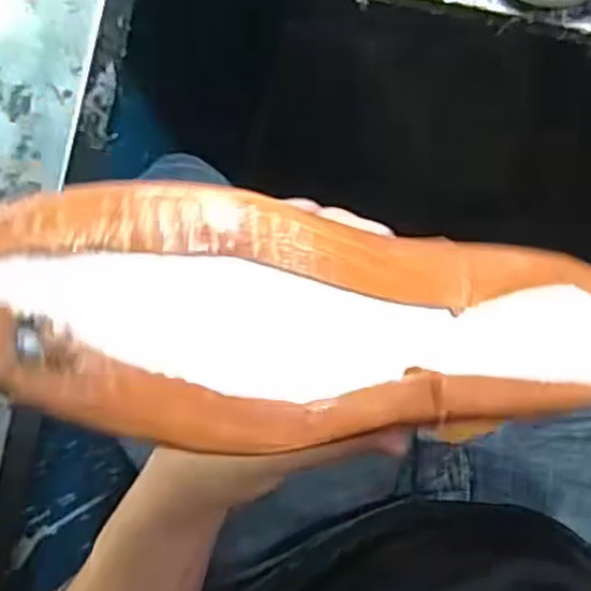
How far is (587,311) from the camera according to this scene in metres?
0.308

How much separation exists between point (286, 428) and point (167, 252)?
0.241ft

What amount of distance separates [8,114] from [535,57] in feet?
2.377

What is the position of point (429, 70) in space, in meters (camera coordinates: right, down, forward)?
(0.202, -0.337, 1.034)

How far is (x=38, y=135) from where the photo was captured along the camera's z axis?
46.1 cm

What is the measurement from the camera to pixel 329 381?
0.268m

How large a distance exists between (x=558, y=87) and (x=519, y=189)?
0.160m

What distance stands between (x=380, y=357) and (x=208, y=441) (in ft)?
0.236

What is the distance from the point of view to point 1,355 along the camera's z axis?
253mm

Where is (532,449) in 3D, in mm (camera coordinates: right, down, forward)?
(195, 126, 563)

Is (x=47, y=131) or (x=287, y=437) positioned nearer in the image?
(x=287, y=437)

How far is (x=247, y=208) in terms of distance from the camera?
25.9cm

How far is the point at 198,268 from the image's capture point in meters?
0.265

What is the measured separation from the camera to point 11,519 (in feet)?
1.584

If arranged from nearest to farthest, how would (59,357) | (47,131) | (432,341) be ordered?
(59,357), (432,341), (47,131)

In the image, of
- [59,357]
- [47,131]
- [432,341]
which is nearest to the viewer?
[59,357]

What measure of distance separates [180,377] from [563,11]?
323 millimetres

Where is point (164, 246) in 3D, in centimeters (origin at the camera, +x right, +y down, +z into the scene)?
(-4.3, -1.7, 25.7)

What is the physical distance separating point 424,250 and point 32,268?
0.459 ft

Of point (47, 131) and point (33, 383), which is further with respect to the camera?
point (47, 131)

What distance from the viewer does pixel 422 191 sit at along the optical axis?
1.090 m

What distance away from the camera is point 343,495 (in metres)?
0.564
